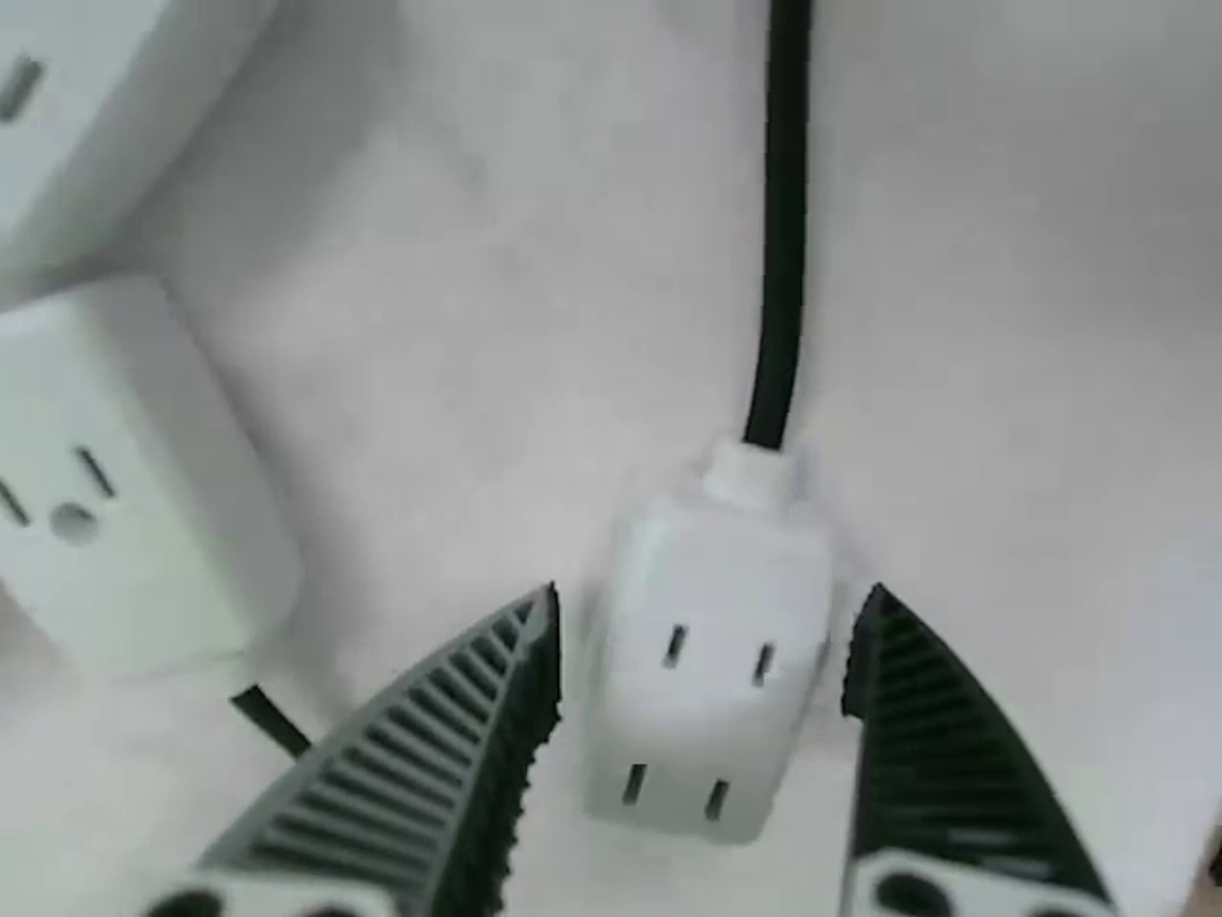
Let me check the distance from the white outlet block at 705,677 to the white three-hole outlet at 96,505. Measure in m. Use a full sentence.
In the real scene, the white outlet block at 705,677 and the white three-hole outlet at 96,505 are separated by 0.087 metres, point to point.

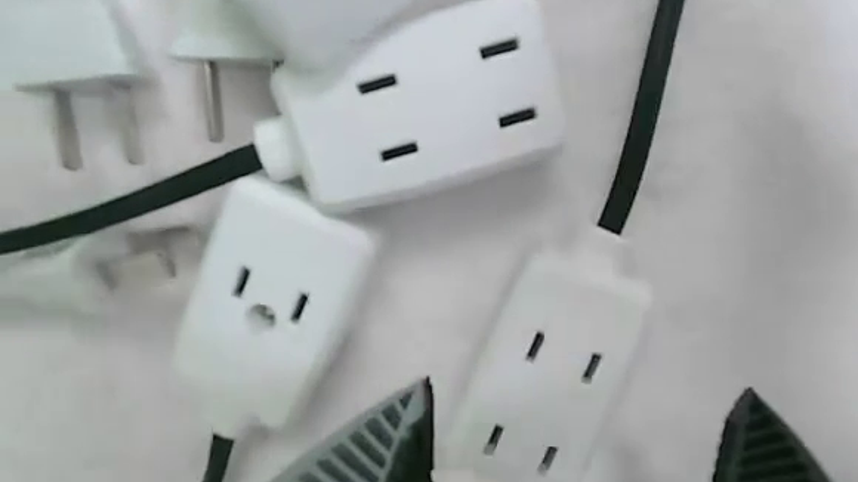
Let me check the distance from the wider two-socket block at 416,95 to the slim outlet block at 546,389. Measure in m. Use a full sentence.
In the real scene, the wider two-socket block at 416,95 and the slim outlet block at 546,389 are separated by 0.072 metres, point to point.

